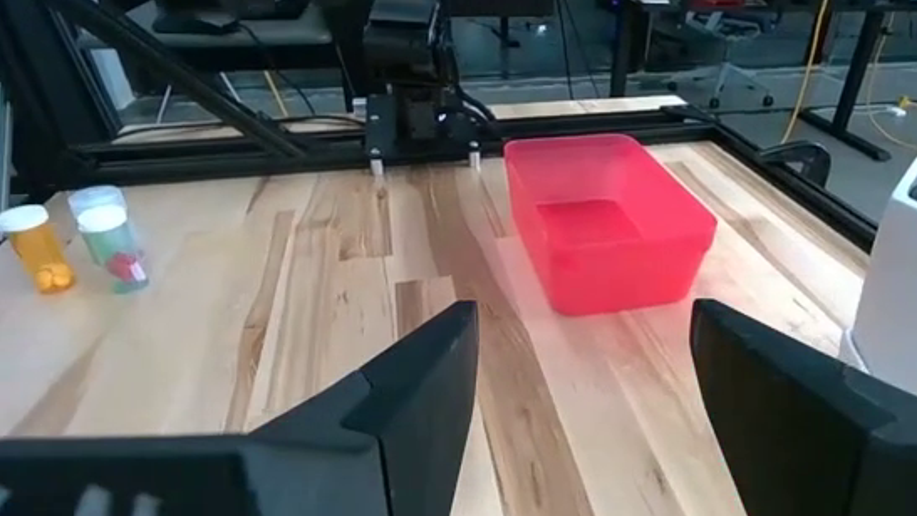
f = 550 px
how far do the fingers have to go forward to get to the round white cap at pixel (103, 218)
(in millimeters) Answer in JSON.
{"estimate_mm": 259}
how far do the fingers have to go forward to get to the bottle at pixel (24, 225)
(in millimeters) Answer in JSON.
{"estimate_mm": 251}
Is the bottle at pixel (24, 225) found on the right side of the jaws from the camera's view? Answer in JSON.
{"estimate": false}
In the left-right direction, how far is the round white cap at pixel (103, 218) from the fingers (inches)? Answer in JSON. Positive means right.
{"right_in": -12.5}
